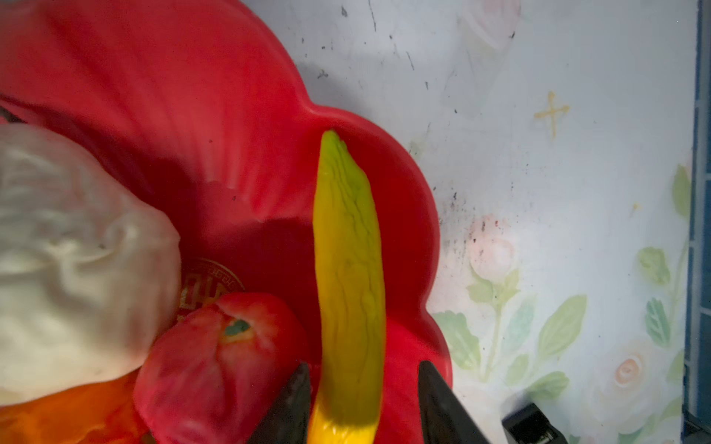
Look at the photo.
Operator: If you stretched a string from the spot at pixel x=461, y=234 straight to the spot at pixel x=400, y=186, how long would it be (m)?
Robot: Somewhere around 0.080 m.
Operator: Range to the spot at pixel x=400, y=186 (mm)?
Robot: Roughly 101 mm.
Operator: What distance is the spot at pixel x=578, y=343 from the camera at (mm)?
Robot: 187 mm or so.
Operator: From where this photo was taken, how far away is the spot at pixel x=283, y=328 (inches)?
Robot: Maybe 3.8 in.
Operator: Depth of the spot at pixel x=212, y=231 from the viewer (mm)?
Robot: About 125 mm.
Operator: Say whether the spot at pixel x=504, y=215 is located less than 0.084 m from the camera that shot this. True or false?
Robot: false
